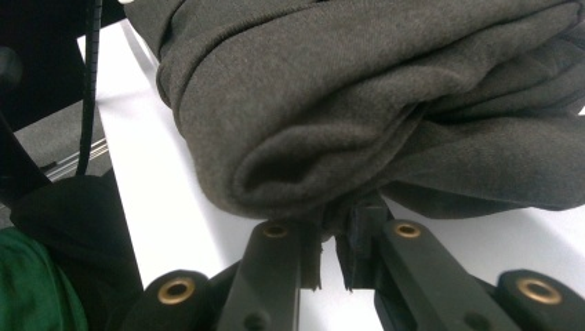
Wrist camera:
**Question:** distance camera the surface at (363, 191)
Round it.
**Answer:** 8 cm

**Question:** the depth at the surface at (273, 87)? Round it.
**Answer:** 6 cm

**Question:** If I'm looking through this camera, how far away is the surface at (44, 19)? Round it.
**Answer:** 105 cm

**Question:** What's the depth of the surface at (443, 65) in this frame? Round it.
**Answer:** 7 cm

